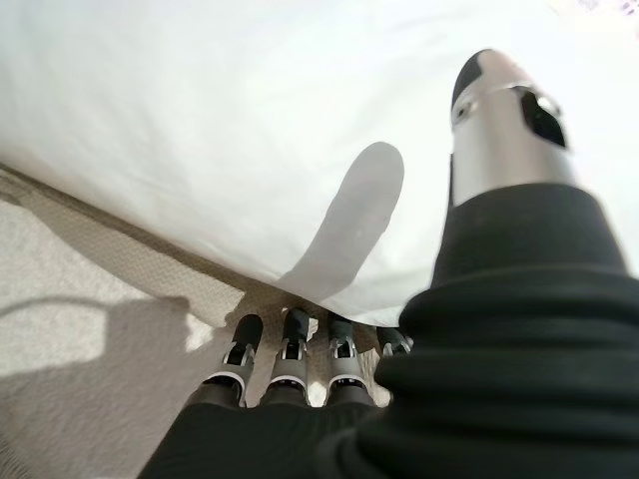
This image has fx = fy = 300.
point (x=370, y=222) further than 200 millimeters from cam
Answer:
no
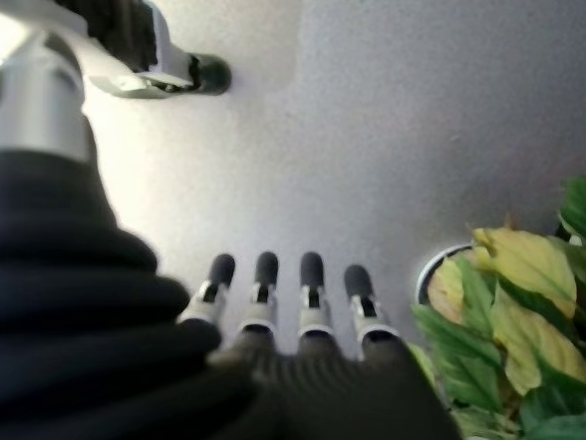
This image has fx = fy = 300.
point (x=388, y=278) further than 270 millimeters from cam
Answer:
yes
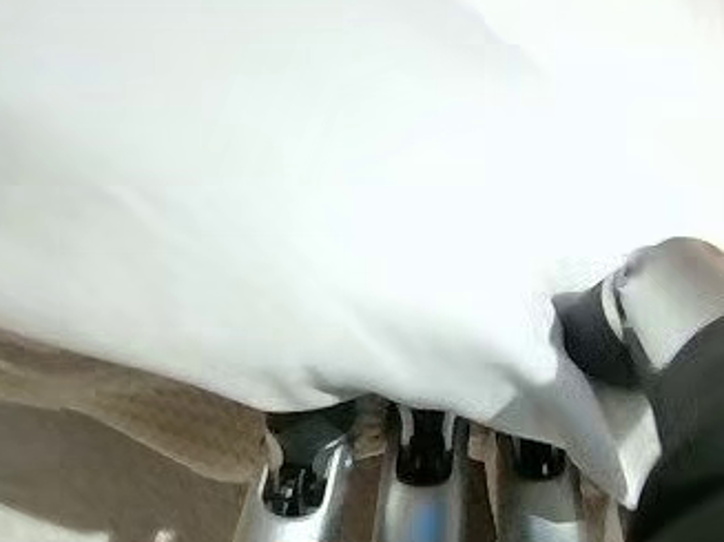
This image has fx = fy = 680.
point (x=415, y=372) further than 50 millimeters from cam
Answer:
yes
